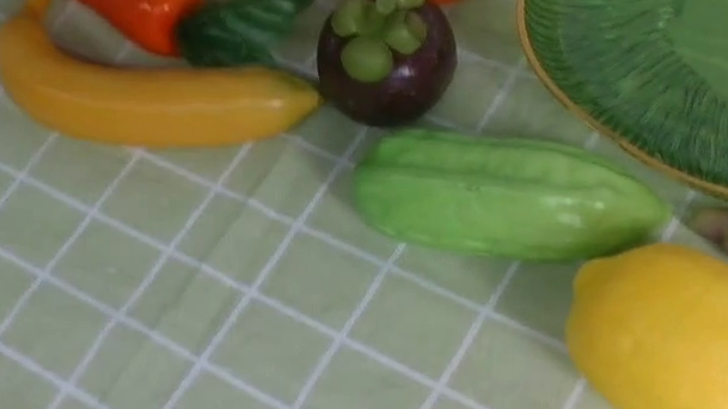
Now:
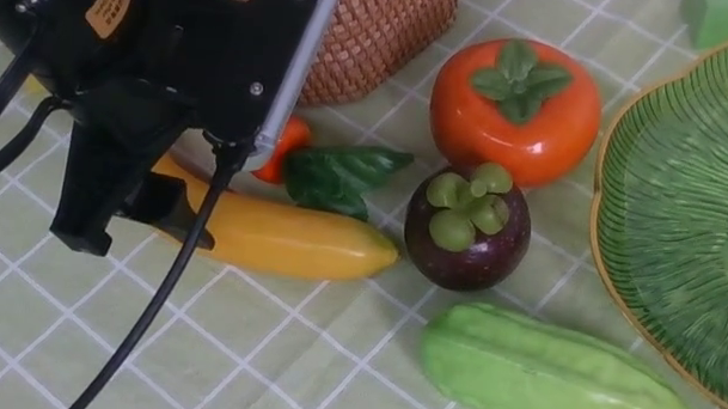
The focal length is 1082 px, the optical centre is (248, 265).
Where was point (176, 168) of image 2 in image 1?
[62, 57]
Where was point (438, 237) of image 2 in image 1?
[352, 68]
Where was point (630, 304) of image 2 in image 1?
[577, 100]
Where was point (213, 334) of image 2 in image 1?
[132, 226]
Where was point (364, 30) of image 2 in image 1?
out of view
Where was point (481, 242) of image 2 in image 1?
[401, 65]
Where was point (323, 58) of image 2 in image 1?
out of view
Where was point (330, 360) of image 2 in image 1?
[263, 228]
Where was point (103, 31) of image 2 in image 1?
moved
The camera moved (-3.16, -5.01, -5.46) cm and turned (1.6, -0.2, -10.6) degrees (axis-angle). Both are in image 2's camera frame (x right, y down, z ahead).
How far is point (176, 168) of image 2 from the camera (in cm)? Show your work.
Match in image 1: (62, 57)
Lens distortion: small
Without the rotation = (62, 57) rotated by (-1.6, 0.2, 10.6) degrees = (105, 58)
Shift in y = 58 − 168 = -110 px
Pixels from centre = 58 − 265 = -207 px
Depth = (focal length × move down − pixels from centre × move ahead) / shift = (1082 × (-5.01) − (-207) × (-5.46)) / (-110) = (-5420.82 − 1130.22) / (-110) = -6551.04 / (-110) = 59.6 cm
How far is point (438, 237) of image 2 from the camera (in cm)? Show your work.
Match in image 1: (352, 68)
Lens distortion: small
Without the rotation = (352, 68) rotated by (-1.6, 0.2, 10.6) degrees = (387, 122)
Shift in y = 122 − 237 = -115 px
Pixels from centre = 122 − 265 = -143 px
Depth = (focal length × move down − pixels from centre × move ahead) / shift = (1082 × (-5.01) − (-143) × (-5.46)) / (-115) = (-5420.82 − 780.78) / (-115) = -6201.6 / (-115) = 53.9 cm
